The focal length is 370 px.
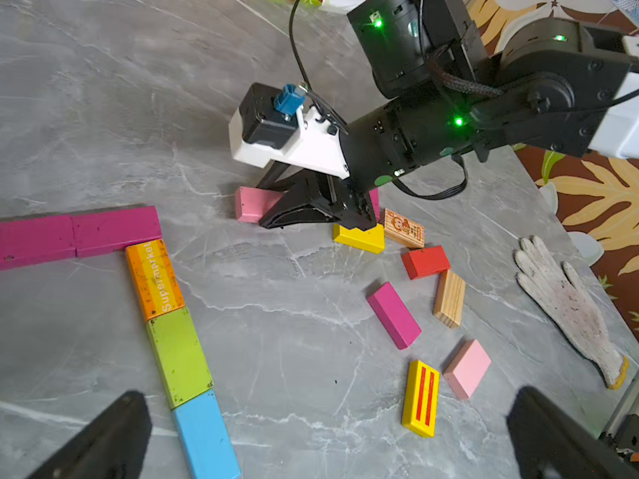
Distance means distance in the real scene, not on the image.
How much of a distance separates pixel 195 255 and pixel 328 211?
126 millimetres

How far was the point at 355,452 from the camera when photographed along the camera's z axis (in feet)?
1.09

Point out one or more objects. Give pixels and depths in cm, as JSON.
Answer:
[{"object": "orange block", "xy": [154, 279], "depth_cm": 29.7}, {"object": "blue block", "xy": [205, 442], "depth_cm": 27.4}, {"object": "green block", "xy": [179, 357], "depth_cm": 28.6}]

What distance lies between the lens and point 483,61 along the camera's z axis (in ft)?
0.82

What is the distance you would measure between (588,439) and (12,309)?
12.62 inches

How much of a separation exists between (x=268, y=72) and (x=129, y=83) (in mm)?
176

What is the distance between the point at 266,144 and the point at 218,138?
170mm

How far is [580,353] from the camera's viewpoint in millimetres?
541

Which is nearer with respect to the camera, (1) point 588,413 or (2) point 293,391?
(2) point 293,391

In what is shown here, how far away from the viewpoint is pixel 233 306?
13.10 inches

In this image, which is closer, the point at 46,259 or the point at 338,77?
the point at 46,259

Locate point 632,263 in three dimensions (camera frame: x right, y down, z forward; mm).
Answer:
(562, 38, 657)

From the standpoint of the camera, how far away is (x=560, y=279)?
58.9cm

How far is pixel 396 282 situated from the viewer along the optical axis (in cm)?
43.3

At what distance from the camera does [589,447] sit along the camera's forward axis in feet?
0.24

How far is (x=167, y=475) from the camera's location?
26.9cm

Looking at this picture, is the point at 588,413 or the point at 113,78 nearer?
the point at 113,78

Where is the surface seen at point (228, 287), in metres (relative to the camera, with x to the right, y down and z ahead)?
(-0.081, 0.038, 0.337)
